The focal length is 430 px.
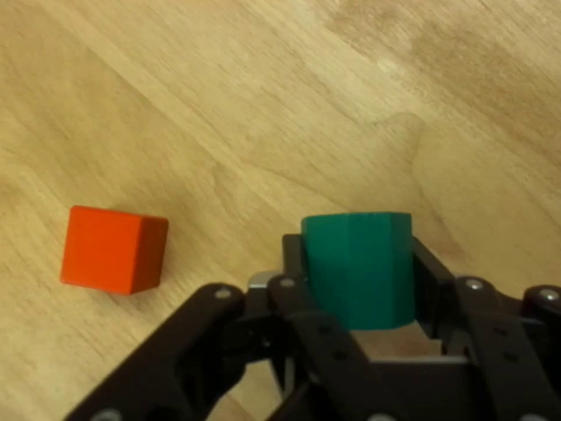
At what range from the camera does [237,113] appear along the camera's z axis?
0.199 meters

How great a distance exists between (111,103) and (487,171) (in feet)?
0.575

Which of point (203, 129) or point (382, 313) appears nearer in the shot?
point (382, 313)

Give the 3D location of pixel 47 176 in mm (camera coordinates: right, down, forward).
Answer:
(-116, -17, 211)

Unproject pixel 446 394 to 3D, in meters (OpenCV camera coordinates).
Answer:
(0.033, 0.037, 0.087)

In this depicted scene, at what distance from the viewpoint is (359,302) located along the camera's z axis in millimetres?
138

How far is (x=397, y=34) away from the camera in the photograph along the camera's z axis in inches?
7.53

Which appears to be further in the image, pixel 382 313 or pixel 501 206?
pixel 501 206

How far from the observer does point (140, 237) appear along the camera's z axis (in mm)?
175

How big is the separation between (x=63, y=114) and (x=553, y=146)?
22.4cm

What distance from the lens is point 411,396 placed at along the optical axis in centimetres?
8.5

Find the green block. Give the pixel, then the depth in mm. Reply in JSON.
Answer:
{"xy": [357, 265], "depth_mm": 139}

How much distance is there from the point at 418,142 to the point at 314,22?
72 millimetres

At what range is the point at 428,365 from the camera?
9.5 centimetres

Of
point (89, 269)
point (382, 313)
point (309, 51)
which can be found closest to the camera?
point (382, 313)

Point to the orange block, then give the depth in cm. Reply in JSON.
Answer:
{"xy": [101, 248], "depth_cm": 17.5}

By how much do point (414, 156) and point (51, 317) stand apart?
18.7 cm

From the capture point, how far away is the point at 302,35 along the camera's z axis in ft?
0.646

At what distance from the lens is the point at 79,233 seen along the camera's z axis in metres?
0.177
